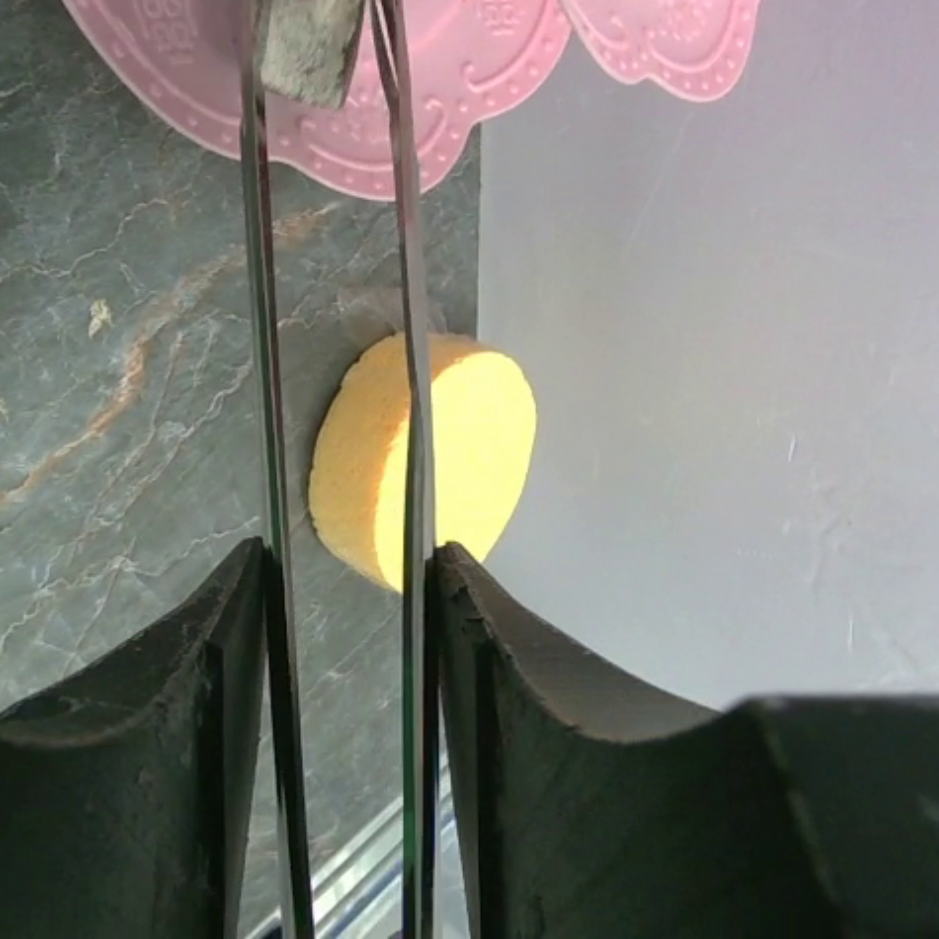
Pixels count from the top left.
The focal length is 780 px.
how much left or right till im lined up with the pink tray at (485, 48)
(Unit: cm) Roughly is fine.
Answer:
5 cm right
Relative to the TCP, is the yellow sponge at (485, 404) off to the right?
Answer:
yes
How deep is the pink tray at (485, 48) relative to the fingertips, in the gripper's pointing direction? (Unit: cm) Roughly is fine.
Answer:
22 cm
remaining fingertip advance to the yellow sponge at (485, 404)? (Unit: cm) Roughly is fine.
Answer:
14 cm
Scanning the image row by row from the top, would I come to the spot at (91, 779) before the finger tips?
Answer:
no
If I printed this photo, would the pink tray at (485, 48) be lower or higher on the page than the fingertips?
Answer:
higher
